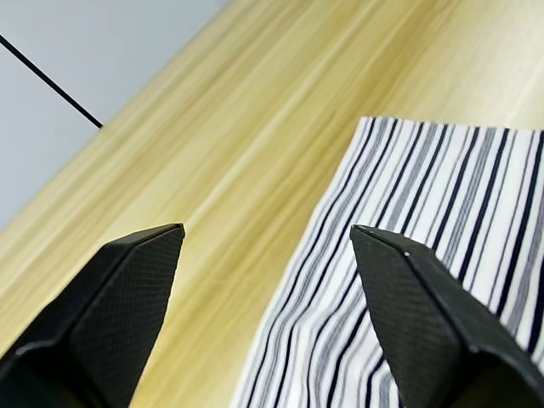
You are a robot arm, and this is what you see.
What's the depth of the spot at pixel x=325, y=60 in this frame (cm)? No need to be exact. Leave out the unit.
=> 32
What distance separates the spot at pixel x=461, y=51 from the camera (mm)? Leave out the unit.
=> 226
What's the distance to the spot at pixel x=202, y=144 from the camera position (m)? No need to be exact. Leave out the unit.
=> 0.36
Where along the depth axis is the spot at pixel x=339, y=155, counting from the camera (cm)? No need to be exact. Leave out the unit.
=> 23
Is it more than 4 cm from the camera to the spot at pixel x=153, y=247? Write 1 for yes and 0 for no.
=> 1
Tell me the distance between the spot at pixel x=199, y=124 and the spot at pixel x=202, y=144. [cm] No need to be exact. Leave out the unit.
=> 6
